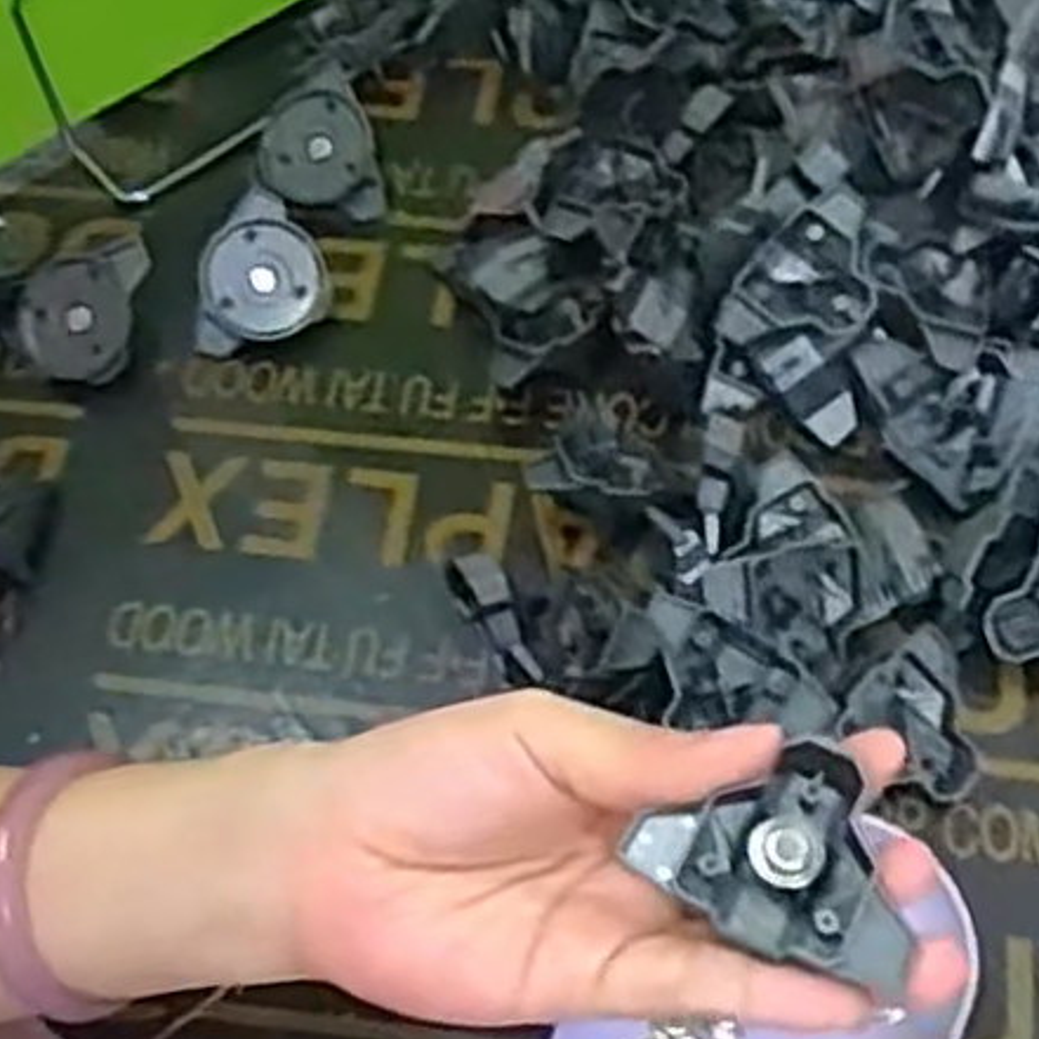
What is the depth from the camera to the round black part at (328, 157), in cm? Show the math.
Opposite edges: (335, 71), (336, 222)
Real span parallel to the image plane ≈ 5.8 cm
Span in pixels = √((336 - 335)² + (222 - 71)²) = 151 px
Focal length ≈ 1490 px
Depth = focal length × real span / span in pixels = 1490 × 5.8 / 151 = 57.2 cm
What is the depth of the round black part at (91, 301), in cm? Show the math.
Opposite edges: (96, 241), (95, 389)
Real span parallel to the image plane ≈ 5.4 cm
Span in pixels = √((96 - 95)² + (389 - 241)²) = 148 px
Depth = focal length × real span / span in pixels = 1490 × 5.4 / 148 = 54.4 cm
